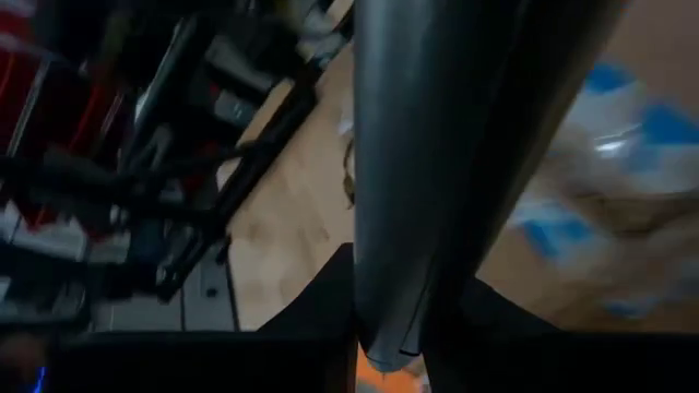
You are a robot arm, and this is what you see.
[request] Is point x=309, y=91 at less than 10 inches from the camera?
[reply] nope
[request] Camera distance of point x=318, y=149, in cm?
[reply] 52.2
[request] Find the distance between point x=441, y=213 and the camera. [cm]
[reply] 4.8
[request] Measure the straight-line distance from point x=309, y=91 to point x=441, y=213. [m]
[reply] 0.543
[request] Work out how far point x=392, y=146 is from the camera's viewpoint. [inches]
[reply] 1.8
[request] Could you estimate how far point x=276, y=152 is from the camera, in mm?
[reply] 597
